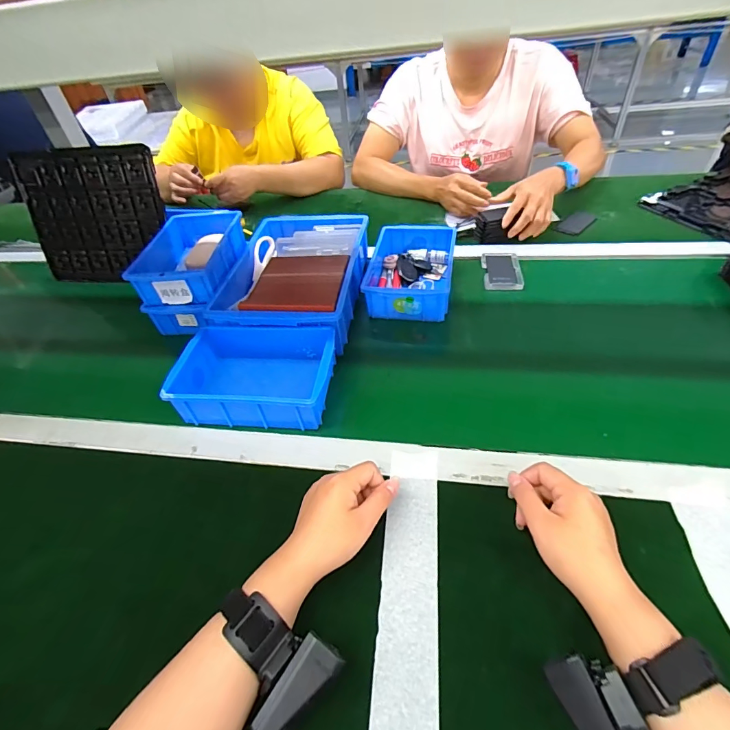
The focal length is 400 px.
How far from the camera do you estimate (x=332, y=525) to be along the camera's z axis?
36.2 cm

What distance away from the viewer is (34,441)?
0.509m

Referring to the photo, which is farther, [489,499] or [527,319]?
[527,319]

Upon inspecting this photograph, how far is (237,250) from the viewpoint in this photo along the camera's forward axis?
0.668 meters

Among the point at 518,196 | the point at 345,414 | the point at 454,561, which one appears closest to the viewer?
the point at 454,561

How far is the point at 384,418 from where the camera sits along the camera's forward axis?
0.557 metres

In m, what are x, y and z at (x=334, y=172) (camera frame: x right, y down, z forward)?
(-0.082, -0.510, 1.010)

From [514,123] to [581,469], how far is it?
33.46 inches

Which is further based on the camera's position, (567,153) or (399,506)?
(567,153)

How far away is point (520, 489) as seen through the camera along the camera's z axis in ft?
1.249

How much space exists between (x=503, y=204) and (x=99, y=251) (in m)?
0.789

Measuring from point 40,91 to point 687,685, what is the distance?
1103 millimetres

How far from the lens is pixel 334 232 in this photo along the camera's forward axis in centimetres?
68.6

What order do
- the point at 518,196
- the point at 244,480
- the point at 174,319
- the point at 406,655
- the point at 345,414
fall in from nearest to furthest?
the point at 406,655
the point at 244,480
the point at 345,414
the point at 174,319
the point at 518,196

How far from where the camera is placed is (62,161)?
27.68 inches

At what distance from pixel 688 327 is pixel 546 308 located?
188mm

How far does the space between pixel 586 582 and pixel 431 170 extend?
963mm

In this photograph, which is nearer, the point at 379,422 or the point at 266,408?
the point at 266,408

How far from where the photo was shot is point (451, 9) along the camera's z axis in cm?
141.5

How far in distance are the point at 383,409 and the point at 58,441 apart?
0.419m

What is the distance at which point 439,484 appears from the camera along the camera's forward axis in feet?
1.434

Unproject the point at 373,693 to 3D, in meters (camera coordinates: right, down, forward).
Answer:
(0.006, 0.253, 0.331)

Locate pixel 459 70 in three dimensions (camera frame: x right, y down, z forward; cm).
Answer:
(21.8, -68.5, 88.0)
